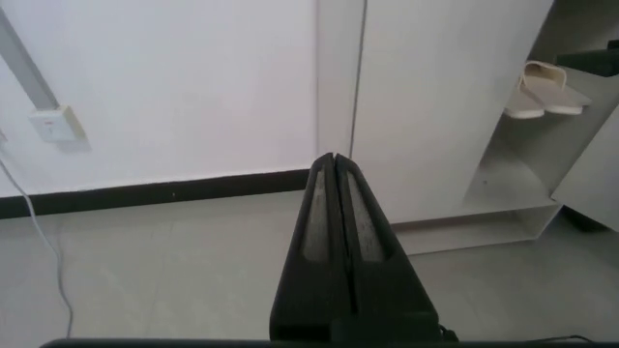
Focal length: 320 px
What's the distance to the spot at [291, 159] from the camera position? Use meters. 0.910 m
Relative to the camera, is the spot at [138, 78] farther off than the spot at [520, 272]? no
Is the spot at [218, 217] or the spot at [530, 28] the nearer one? the spot at [530, 28]
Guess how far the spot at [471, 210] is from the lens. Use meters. 0.759 m
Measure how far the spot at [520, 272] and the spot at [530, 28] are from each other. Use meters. 0.639 m
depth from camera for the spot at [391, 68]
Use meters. 0.469 m
